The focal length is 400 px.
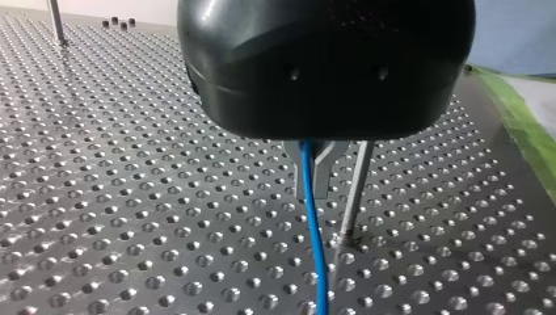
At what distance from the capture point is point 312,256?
236 mm

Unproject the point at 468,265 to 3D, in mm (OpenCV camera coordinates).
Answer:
(112, 58, 240)

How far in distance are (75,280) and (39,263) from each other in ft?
0.084

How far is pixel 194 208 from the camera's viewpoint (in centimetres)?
26.4

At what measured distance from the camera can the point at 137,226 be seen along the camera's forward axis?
0.801ft

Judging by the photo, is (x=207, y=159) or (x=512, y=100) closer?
(x=207, y=159)

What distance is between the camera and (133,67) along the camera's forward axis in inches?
18.76

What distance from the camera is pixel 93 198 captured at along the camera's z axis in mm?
263

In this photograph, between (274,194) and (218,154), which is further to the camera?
(218,154)

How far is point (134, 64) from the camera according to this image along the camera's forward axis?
0.483 m

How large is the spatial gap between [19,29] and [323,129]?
2.108 ft

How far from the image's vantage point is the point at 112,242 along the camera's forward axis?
0.757ft

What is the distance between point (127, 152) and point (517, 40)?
694 millimetres

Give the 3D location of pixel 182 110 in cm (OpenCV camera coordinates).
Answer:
(-9.7, -5.7, 38.7)

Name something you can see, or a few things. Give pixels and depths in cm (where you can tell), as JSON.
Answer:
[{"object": "tabletop", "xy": [131, 197], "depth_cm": 26.7}, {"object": "post", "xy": [353, 190], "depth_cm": 23.1}, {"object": "blue cable", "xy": [315, 247]}]

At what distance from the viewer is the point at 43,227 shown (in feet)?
0.774

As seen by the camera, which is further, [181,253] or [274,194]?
[274,194]

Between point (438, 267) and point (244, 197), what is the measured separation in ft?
0.431
